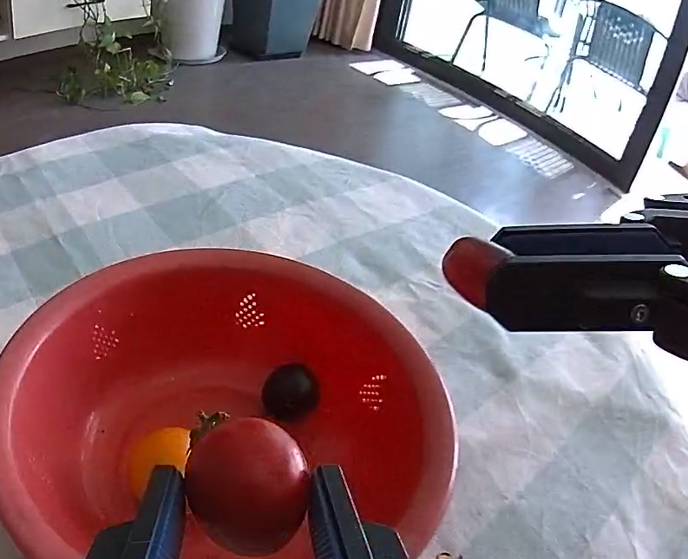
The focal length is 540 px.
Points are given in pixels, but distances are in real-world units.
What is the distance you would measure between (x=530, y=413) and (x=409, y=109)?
1849 mm

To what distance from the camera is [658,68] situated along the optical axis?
5.577 feet

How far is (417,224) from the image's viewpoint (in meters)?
0.47

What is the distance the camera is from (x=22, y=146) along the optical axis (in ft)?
4.32

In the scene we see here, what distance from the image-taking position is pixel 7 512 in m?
0.15

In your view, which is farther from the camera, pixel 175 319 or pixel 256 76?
pixel 256 76

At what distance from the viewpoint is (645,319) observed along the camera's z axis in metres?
0.12

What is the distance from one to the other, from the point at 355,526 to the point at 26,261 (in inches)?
13.24

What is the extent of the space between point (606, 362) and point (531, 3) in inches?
92.97

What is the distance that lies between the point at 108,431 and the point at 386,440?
141 mm

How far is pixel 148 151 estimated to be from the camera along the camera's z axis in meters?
0.47

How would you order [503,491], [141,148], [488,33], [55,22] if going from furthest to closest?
[488,33]
[55,22]
[141,148]
[503,491]

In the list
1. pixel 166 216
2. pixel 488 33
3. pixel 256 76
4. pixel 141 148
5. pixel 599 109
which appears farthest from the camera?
pixel 488 33

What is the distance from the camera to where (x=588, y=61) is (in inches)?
83.35

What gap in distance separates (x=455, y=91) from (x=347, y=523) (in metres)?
2.49

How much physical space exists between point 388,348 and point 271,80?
191.8 cm

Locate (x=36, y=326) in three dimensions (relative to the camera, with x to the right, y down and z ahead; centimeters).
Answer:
(-14.6, 2.0, 22.5)

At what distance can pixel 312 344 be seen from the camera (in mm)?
291

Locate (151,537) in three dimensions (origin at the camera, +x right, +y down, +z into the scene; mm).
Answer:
(-33, 45, 82)

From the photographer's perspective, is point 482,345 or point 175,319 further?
point 482,345

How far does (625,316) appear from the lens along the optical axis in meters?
0.12

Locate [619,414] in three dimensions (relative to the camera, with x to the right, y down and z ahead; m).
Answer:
(0.206, 0.090, 0.348)
